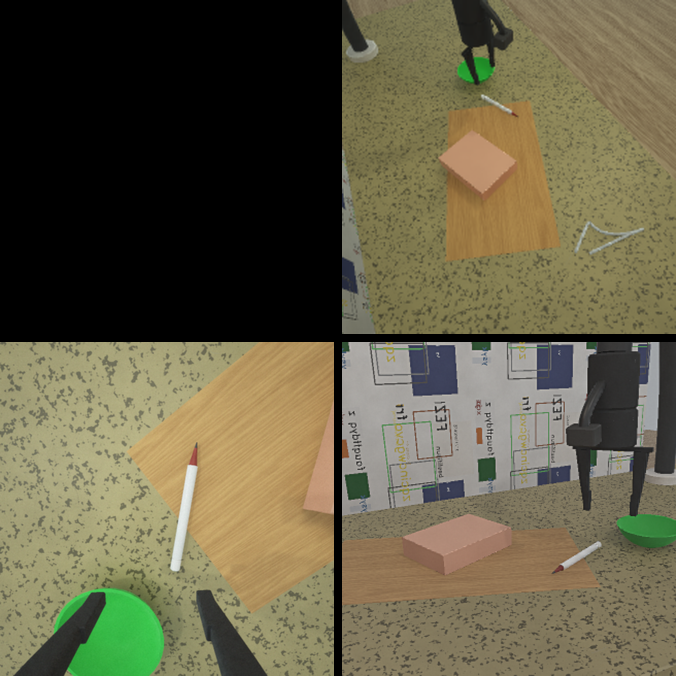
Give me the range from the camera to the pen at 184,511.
16.3 cm.
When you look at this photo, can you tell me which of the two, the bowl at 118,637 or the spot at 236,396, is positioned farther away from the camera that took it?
The bowl at 118,637.
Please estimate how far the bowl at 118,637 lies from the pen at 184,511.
15.2 cm.
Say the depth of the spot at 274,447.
16.3 cm.
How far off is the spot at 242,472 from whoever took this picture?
16.6 cm.
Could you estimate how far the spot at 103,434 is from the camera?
16.6 cm.
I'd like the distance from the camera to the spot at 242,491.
16.8 cm.
